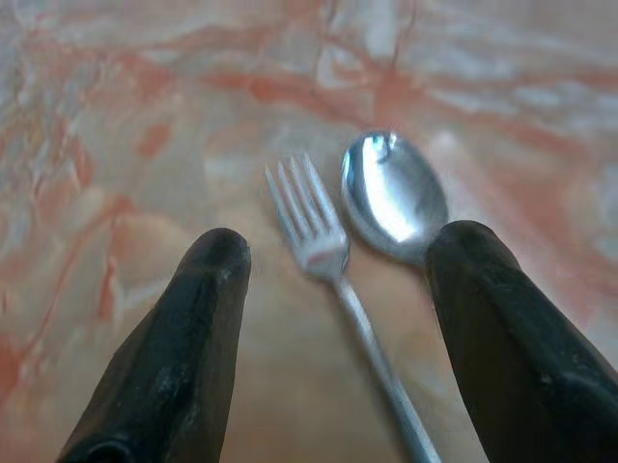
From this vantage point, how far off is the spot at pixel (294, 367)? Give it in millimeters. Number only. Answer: 139
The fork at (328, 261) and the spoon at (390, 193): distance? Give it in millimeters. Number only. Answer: 37
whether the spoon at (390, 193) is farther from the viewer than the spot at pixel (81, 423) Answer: Yes
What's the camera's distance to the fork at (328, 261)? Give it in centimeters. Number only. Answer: 15.9
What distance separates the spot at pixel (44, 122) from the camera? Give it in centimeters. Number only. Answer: 23.5
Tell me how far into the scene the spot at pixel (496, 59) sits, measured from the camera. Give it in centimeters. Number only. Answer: 21.8
